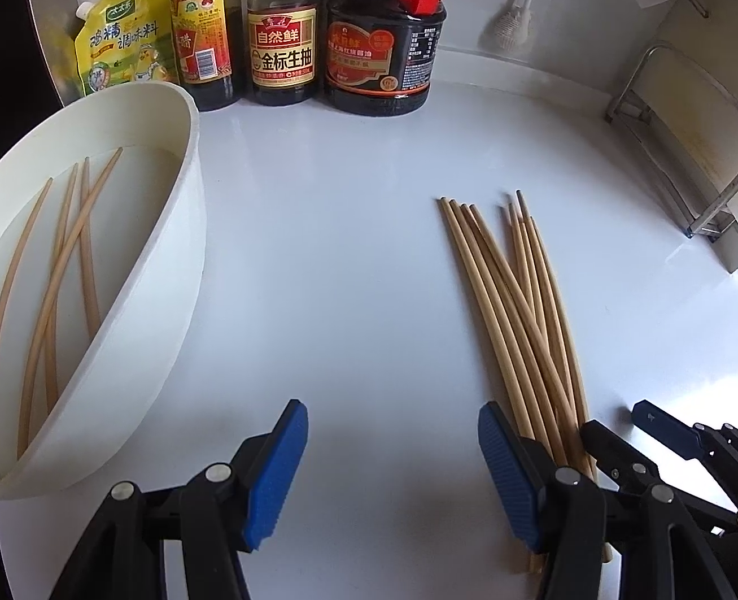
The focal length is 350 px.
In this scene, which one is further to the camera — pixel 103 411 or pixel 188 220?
pixel 188 220

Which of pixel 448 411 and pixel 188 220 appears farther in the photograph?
pixel 448 411

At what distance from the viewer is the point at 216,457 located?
144 millimetres

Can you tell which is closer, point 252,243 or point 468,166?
point 252,243

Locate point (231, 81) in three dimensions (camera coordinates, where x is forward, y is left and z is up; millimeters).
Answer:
(263, 134, 208)

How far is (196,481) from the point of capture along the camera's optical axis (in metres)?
0.070

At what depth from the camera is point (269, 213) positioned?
0.217m

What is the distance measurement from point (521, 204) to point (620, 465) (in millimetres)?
189

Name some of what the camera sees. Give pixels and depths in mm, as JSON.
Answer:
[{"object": "white oval container", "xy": [180, 257], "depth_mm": 130}]

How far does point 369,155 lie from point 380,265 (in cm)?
10.4

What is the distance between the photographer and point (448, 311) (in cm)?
19.1

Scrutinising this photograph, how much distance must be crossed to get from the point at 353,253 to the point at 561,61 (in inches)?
14.79

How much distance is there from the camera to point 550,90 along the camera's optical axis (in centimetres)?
33.6

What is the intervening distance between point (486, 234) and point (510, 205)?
43 mm

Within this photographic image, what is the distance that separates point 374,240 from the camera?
21.1 centimetres

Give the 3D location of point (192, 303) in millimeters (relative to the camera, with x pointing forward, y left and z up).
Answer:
(162, 91, -1)

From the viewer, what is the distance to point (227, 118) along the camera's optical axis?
273mm

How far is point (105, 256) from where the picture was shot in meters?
0.166
